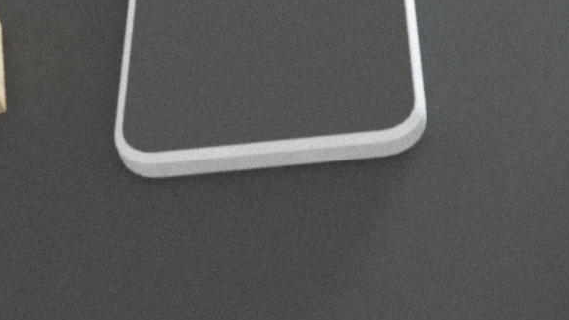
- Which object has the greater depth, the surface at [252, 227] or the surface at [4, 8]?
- the surface at [4, 8]
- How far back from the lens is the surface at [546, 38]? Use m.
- 0.286 m
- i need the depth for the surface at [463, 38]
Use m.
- 0.290 m
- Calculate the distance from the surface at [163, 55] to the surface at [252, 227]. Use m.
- 0.053 m
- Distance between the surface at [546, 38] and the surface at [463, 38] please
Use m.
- 0.020 m
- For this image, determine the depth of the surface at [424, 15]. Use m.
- 0.297 m
